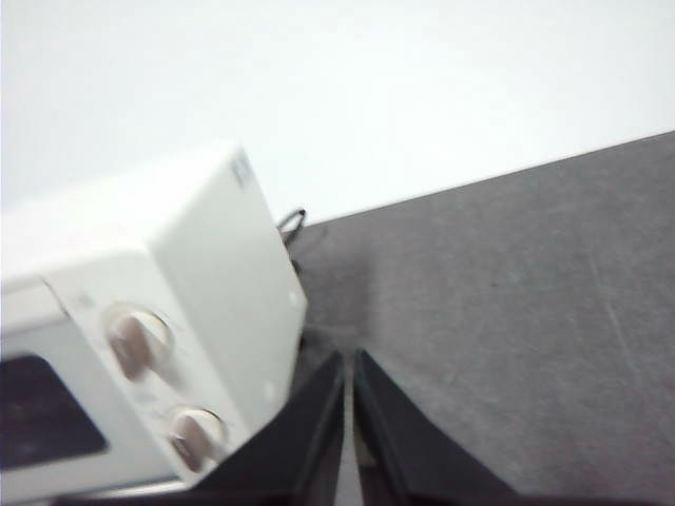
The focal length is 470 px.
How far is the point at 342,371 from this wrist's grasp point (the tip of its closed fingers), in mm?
11

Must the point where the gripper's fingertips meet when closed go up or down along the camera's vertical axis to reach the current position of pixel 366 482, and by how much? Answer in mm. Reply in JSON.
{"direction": "down", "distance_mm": 22}

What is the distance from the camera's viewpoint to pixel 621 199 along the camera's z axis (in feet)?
1.795

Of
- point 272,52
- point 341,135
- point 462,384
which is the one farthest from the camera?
point 341,135

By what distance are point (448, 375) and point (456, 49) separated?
0.449m

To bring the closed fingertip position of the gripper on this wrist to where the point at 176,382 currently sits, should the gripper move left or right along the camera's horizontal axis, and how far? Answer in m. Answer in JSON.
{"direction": "left", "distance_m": 0.100}

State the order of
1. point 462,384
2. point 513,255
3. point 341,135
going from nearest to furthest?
point 462,384
point 513,255
point 341,135

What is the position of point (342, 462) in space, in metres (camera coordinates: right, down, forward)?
(-0.003, 0.150, 0.340)

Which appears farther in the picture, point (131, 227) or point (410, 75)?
point (410, 75)

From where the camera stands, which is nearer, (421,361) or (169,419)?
(169,419)

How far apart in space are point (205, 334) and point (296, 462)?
0.697 feet

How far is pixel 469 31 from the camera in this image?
0.621 m

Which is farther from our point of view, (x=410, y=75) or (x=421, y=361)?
(x=410, y=75)

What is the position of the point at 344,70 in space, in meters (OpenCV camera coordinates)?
(-0.002, -0.248, 0.651)

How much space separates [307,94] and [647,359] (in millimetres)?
519

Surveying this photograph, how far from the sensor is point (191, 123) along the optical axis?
69.7 cm

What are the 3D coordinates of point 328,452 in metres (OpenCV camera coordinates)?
(-0.003, 0.039, 0.091)

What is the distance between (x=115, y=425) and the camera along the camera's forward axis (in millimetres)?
306

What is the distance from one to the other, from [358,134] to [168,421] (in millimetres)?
500

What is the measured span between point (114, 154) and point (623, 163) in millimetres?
724

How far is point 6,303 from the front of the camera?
10.23 inches

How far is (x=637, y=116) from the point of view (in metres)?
0.662

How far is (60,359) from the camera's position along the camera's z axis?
281mm

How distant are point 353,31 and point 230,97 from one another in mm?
194

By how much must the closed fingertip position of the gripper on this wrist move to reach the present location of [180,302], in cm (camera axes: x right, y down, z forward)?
(-9.1, -0.2, 13.6)

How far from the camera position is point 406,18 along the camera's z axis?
0.617 metres

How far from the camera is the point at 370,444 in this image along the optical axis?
9.1 centimetres
